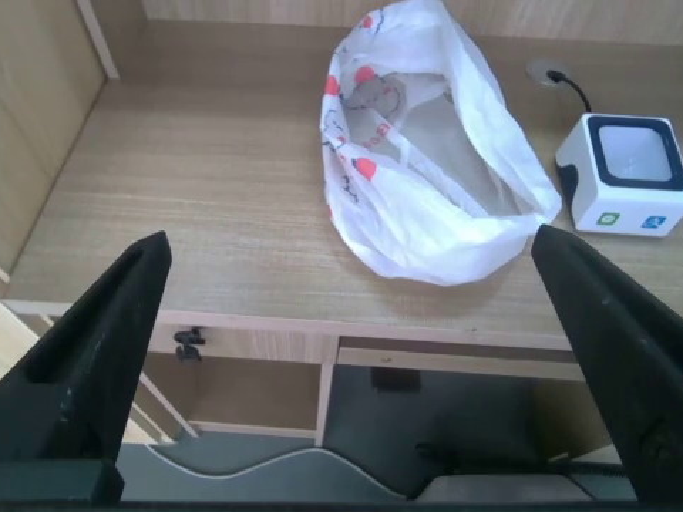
**How far from the camera would you say the white scanner located at (x=626, y=171) is?**
0.480 meters

**For this image, is the camera closer to the point at (x=303, y=44) or not, when compared with the white plastic shopping bag located at (x=427, y=157)? True or false?**
false

**Is it the point at (x=507, y=46) or the point at (x=44, y=184) that's farther from the camera?**
the point at (x=507, y=46)

**what's the real distance the white scanner located at (x=626, y=171) to the white plastic shopping bag located at (x=427, y=157)**
0.194 meters

**Give me the range from the camera to the point at (x=199, y=255).**
0.449 meters

